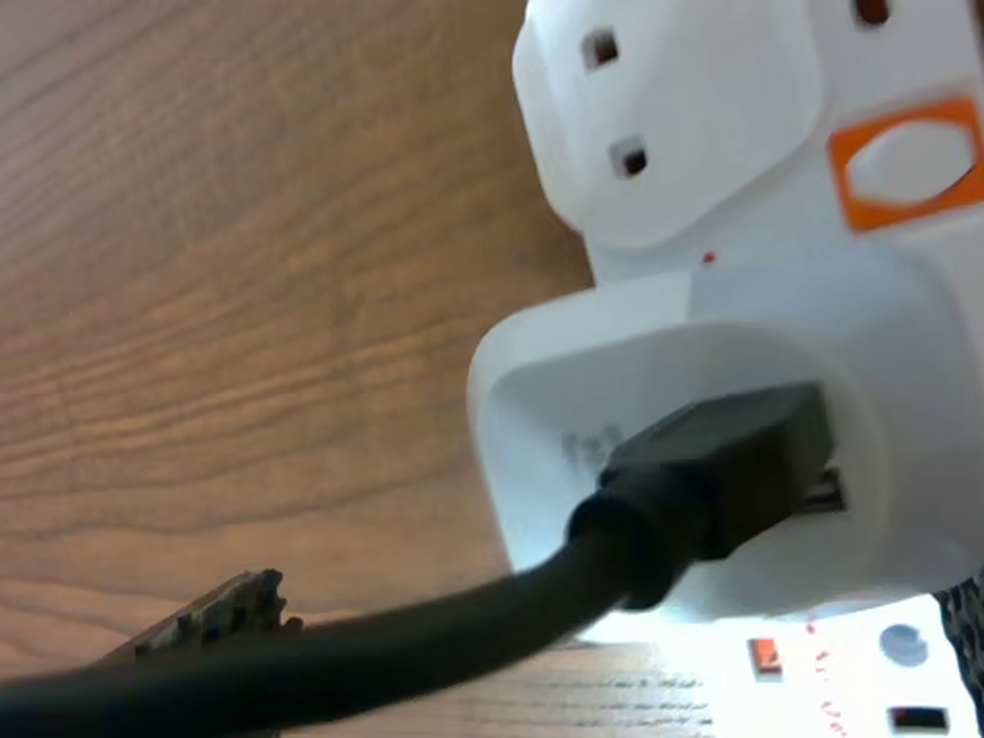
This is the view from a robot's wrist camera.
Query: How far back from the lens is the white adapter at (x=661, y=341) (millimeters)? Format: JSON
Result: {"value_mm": 78}
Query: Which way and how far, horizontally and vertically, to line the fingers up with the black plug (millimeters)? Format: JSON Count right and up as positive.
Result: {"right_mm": 9, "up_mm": 44}
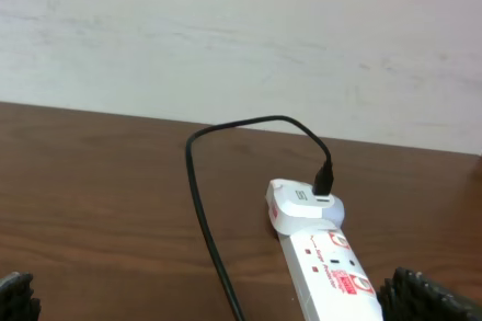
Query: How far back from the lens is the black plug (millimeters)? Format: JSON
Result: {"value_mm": 375}
